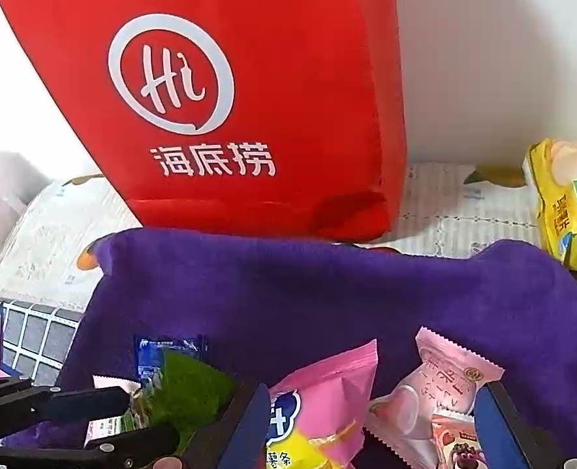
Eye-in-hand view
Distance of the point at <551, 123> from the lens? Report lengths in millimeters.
Around 278 mm
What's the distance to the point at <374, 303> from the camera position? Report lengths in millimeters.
Around 240 mm
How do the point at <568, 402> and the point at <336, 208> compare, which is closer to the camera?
The point at <568, 402>
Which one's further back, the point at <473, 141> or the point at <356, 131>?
The point at <473, 141>
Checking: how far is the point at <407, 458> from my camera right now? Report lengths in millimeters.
Around 178 mm
